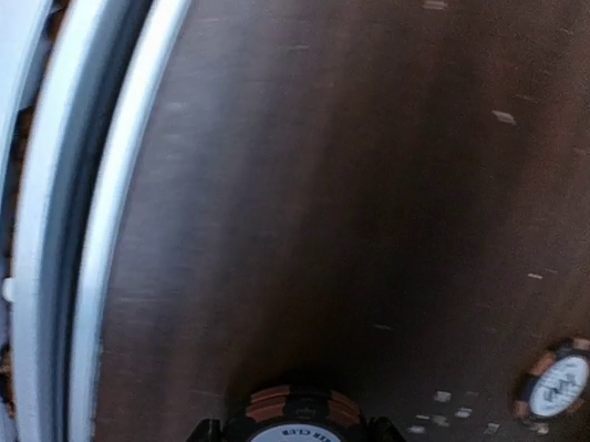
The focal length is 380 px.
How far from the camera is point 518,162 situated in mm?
91

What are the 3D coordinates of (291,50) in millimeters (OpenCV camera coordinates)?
(-1, -40, 82)

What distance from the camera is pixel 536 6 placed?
0.081 meters

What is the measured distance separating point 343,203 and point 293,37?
4.2 centimetres

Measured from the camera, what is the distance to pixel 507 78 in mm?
86

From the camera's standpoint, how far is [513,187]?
3.62 inches

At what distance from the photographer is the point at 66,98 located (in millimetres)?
81

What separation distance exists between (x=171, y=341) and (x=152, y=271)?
0.068 ft

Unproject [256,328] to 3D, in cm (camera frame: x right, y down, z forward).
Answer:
(-1.0, 2.8, 9.6)

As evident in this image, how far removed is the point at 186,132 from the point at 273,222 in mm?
30

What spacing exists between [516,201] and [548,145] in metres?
0.020

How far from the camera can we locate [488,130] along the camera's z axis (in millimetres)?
88

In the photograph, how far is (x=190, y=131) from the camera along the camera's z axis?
0.085 meters

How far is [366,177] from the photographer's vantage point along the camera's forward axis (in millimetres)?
89

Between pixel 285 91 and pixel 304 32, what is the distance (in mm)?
15

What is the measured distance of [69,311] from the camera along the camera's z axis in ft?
0.311

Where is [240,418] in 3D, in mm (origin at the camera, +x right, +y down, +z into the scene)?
(-13, 47, 80)

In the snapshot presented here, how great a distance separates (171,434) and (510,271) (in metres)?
0.117
